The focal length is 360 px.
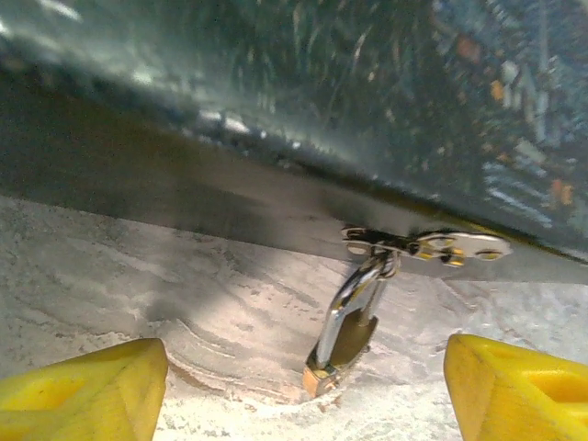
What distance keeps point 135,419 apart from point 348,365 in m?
0.07

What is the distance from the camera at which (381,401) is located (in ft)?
0.52

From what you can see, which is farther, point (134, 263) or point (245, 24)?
point (134, 263)

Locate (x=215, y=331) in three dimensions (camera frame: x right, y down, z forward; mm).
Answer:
(-28, 37, 119)

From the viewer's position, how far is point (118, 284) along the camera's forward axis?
0.10 m

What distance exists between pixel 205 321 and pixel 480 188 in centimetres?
9.2

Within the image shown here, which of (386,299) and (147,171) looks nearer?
(147,171)

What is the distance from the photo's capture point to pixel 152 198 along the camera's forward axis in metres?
0.07

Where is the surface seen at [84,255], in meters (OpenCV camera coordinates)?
(-0.060, 0.010, 0.101)

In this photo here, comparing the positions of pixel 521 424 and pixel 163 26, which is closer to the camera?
pixel 163 26

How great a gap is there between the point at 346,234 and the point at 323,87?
0.150 ft

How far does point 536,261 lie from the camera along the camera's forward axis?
0.09 meters

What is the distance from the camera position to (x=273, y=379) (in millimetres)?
129

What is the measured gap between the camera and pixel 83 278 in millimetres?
100

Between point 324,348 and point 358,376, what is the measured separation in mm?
60

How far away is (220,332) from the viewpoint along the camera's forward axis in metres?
0.12

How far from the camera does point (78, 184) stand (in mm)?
64

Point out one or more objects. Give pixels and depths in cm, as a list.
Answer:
- padlock (342,347): 11.7 cm
- hasp (432,246): 6.9 cm
